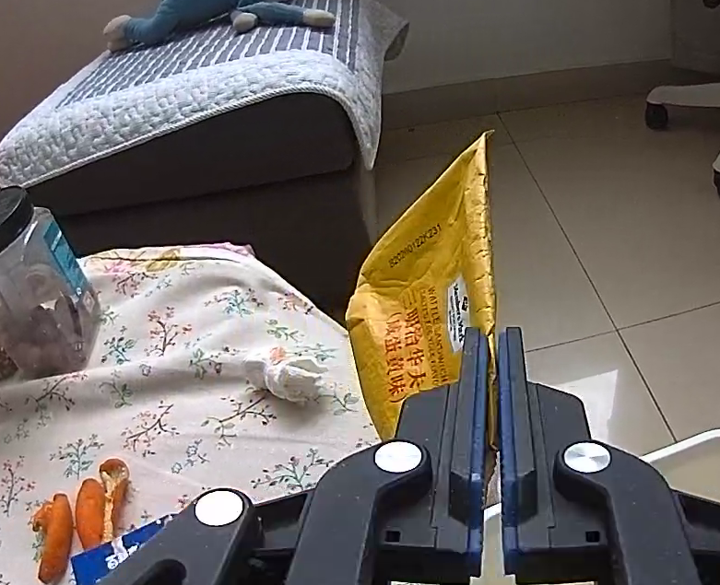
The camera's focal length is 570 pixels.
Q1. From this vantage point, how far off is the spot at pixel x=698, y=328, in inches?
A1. 27.2 in

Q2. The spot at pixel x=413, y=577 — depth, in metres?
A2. 0.077 m

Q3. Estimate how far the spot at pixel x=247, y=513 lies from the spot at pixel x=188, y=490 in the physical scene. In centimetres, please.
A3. 34.3 cm

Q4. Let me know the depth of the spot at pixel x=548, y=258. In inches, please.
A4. 34.4 in

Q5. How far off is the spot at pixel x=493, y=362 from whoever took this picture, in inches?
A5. 4.6 in

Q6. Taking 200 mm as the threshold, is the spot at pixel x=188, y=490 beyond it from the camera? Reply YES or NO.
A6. YES

